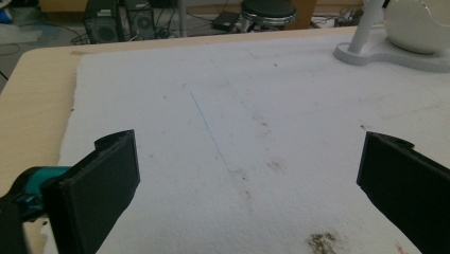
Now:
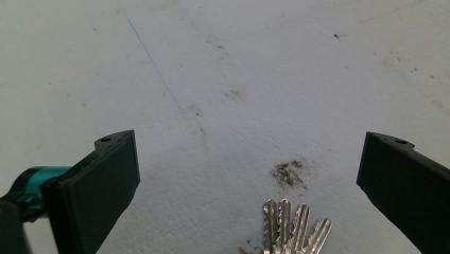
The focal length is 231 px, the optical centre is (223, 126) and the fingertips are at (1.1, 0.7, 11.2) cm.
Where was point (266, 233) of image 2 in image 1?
out of view
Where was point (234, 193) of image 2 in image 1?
out of view
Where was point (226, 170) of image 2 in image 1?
[267, 232]
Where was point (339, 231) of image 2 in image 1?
out of view
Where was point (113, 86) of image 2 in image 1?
[175, 144]
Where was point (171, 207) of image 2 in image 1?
out of view
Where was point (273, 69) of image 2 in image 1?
[308, 148]
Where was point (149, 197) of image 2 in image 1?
[198, 245]
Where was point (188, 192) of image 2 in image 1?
[233, 246]
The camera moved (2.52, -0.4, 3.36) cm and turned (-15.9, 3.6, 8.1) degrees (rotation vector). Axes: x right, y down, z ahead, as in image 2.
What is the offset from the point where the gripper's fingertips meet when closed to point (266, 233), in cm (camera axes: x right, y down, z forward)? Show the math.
In image 1: out of view, so can't triangulate
Estimated depth ≈ 12.5 cm
Right of the camera = (x − centre x) × depth / focal length = (266 − 223) × 12.5 / 231 = 2.3 cm
Down from the camera = (y − centre y) × depth / focal length = (233 − 126) × 12.5 / 231 = 5.8 cm
Offset = (right, down, depth) − fingertips = (2.3, 5.8, 12.5) − (1.1, 0.7, 11.2) = (1.2, 5.1, 1.3) cm
Would closing now pinch that exact spot? no
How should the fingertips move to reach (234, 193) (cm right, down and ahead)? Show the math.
In image 1: out of view, so can't triangulate
Estimated depth ≈ 13.7 cm
Right of the camera = (x − centre x) × depth / focal length = (234 − 223) × 13.7 / 231 = 0.7 cm
Down from the camera = (y − centre y) × depth / focal length = (193 − 126) × 13.7 / 231 = 4.0 cm
Offset = (right, down, depth) − fingertips = (0.7, 4.0, 13.7) − (1.1, 0.7, 11.2) = (-0.4, 3.3, 2.5) cm
Would closing now pinch that exact spot? no
